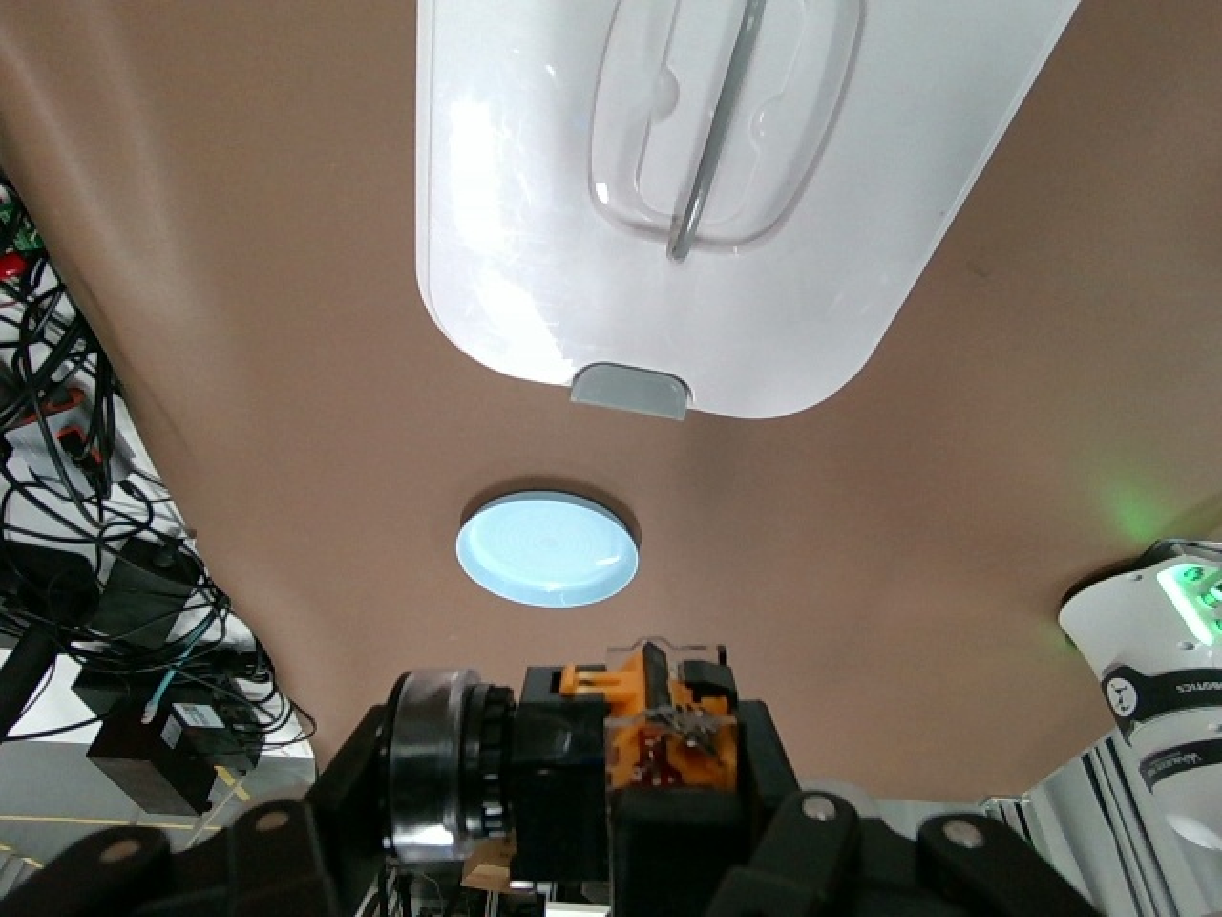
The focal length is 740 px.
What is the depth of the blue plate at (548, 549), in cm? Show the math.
Real size ≈ 18.6 cm
Edge pixels: (457, 549), (636, 549)
Size in pixels = 636 - 457 = 179 px
Distance = focal length · real size / size in pixels = 740 · 18.6 / 179 = 76.9 cm
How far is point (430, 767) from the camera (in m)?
0.129
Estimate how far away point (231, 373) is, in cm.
61.7
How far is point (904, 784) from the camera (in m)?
1.240
